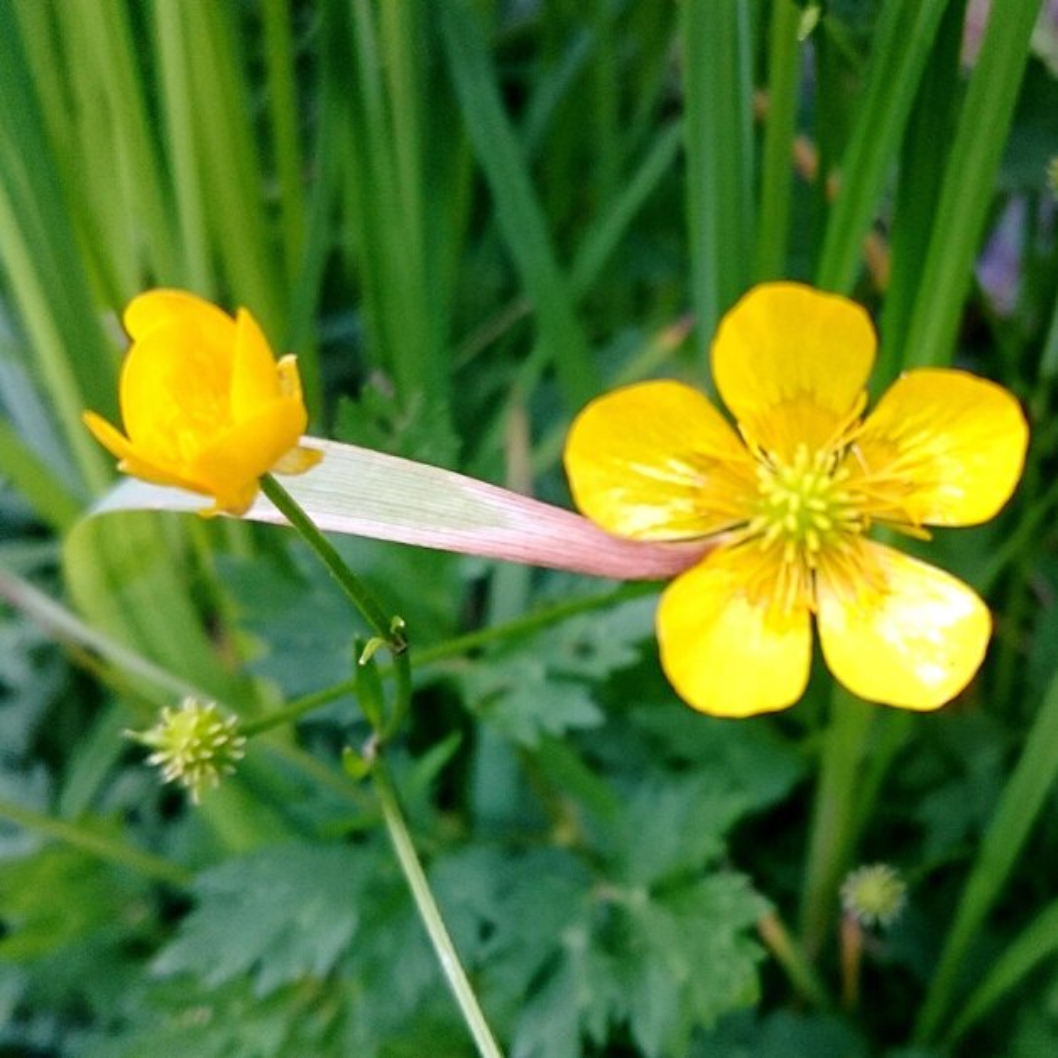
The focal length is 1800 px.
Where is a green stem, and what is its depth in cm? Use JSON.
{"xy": [457, 649], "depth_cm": 11.0}
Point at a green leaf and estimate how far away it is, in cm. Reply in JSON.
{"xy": [271, 916], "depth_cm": 12.4}
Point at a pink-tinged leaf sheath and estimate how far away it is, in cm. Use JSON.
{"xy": [440, 514], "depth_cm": 10.4}
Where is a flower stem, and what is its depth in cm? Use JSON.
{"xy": [377, 759], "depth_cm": 10.7}
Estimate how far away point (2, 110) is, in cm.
11.3
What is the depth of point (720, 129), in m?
0.12
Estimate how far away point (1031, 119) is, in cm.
12.8
